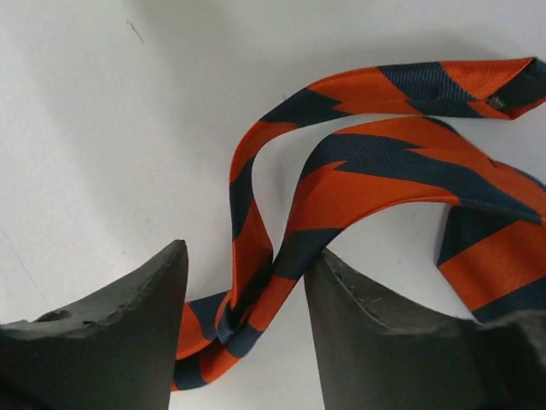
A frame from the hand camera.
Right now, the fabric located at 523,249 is 11.6cm from the gripper tips.
